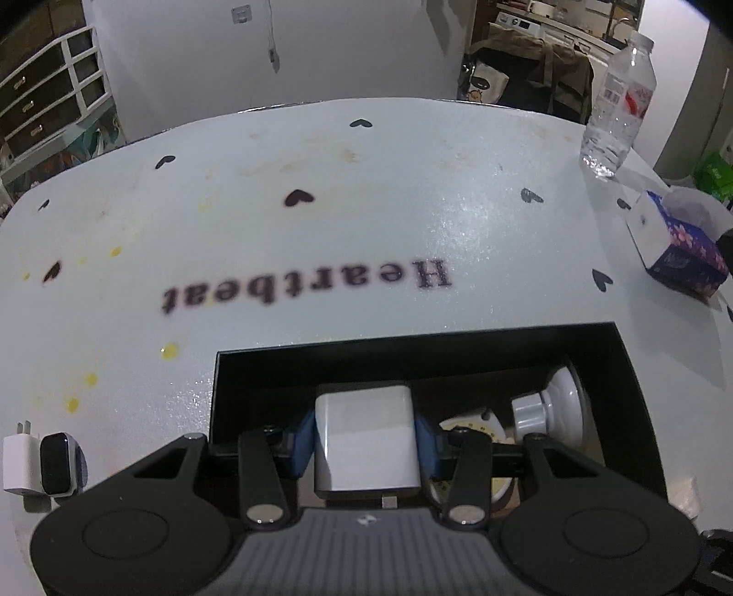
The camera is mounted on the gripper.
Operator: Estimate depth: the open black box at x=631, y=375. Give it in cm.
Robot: ~13.2cm
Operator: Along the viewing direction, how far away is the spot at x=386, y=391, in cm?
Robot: ~14.1cm
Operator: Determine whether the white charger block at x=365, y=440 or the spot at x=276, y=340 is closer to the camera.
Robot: the white charger block at x=365, y=440
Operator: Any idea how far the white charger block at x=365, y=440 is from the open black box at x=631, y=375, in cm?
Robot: ~13.6cm
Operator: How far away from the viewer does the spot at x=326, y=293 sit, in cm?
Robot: ~23.8cm
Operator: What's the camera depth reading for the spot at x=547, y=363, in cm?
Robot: ~17.8cm
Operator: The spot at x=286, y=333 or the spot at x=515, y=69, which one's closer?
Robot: the spot at x=286, y=333
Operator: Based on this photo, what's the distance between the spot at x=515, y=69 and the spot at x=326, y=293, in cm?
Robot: ~105.4cm
